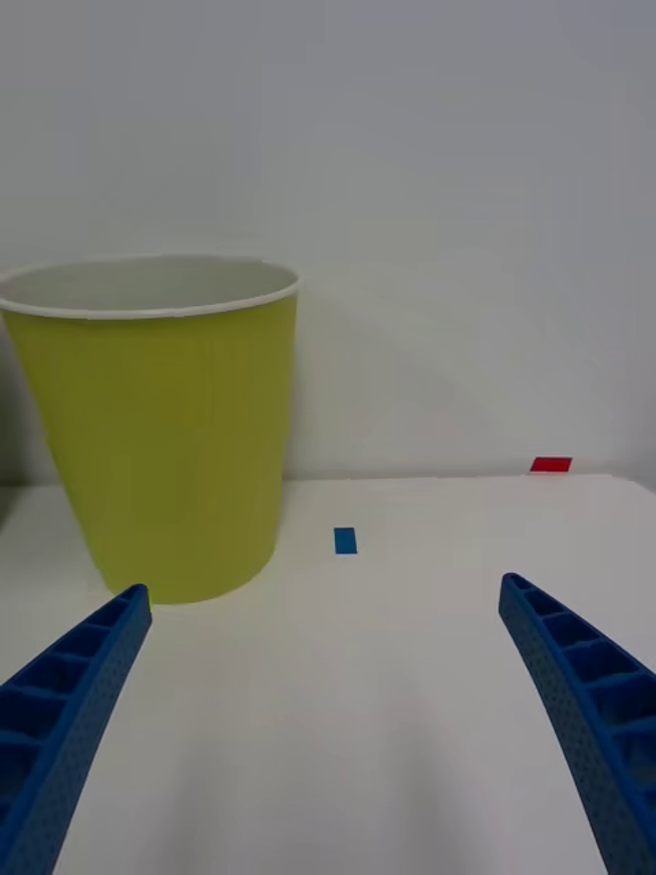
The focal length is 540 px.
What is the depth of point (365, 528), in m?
0.50
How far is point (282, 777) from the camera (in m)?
0.30
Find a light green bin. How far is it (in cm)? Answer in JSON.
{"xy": [172, 438], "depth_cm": 33.7}
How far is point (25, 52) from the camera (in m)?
0.38
